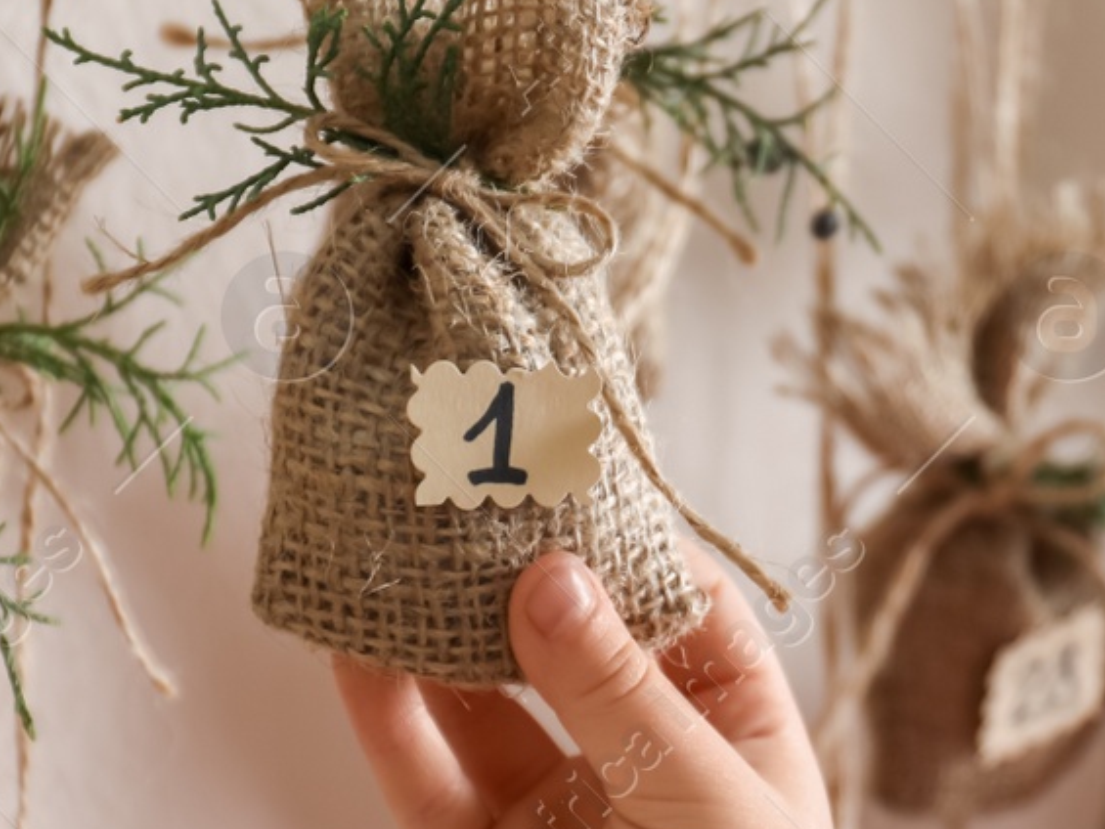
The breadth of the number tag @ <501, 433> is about 3.2 cm.
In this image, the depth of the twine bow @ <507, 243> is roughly 60.0 cm.
